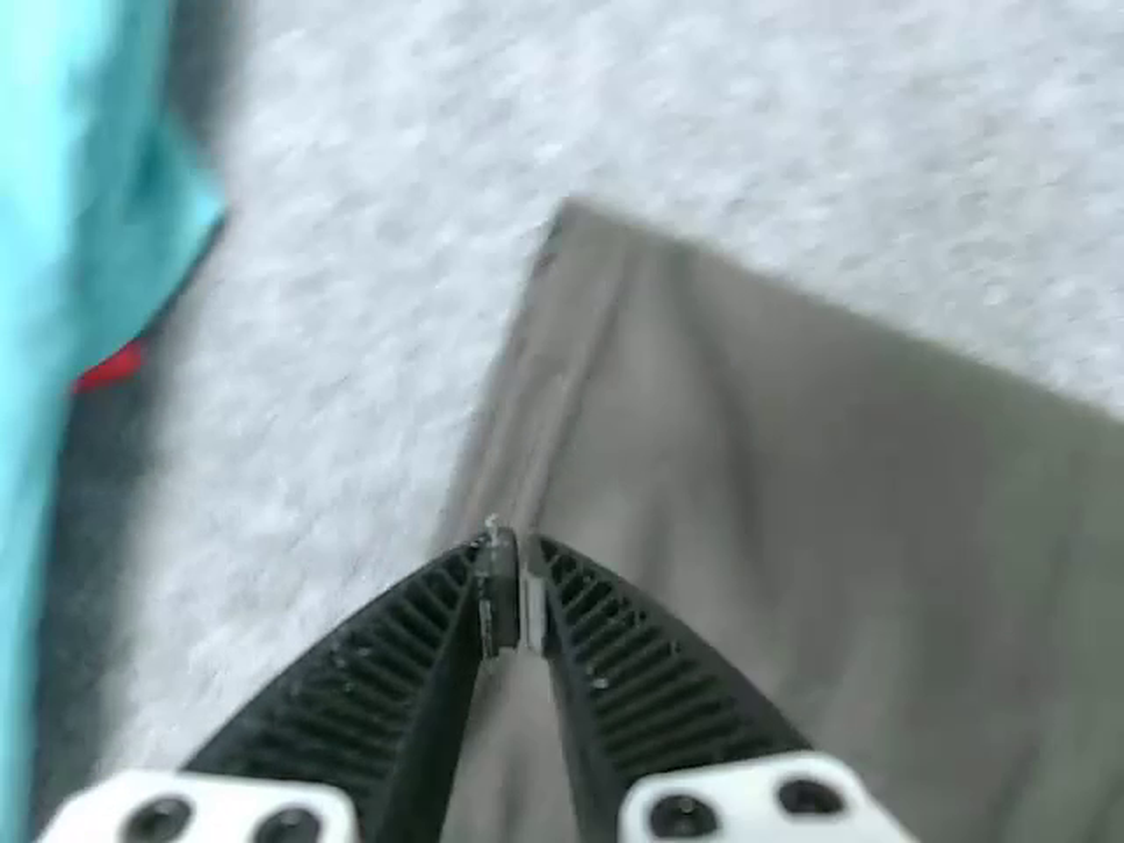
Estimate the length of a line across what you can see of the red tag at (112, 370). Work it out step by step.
Actual size: about 1.9 cm
Opposite edges: (80, 393), (141, 351)
Size in pixels = sqrt((141 - 80)^2 + (393 - 351)^2) = 74 px
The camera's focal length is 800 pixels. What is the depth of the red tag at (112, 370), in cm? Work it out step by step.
Depth = focal length * actual size / size in pixels = 800 * 1.9 / 74 = 20.5 cm
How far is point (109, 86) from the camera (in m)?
0.171
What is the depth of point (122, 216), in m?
0.186
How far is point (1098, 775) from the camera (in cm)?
22.3
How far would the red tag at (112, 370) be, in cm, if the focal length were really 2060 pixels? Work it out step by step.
Depth = focal length * actual size / size in pixels = 2060 * 1.9 / 74 = 52.9 cm
